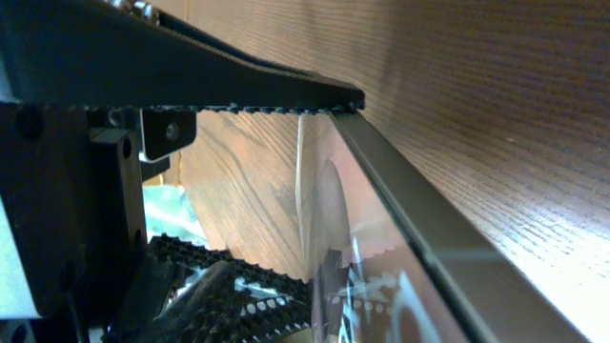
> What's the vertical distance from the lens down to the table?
153 mm
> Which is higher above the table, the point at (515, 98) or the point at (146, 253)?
the point at (146, 253)
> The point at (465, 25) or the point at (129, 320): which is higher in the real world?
the point at (129, 320)
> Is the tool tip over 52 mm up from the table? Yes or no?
yes
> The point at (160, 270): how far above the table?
137 mm
